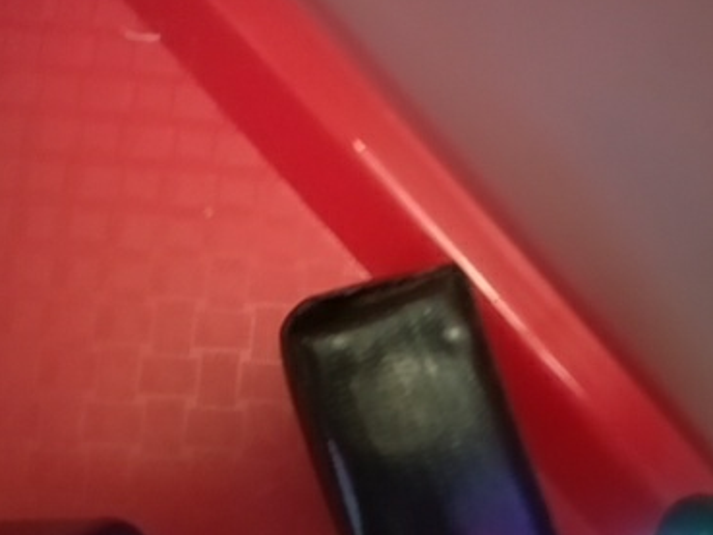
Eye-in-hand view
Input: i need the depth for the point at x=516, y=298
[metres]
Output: 0.12
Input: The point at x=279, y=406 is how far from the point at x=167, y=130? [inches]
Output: 2
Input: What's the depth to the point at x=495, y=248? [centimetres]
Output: 13
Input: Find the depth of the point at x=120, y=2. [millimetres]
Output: 134
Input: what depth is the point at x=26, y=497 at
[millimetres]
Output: 110
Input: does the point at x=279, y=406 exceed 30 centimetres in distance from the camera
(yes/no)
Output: No.
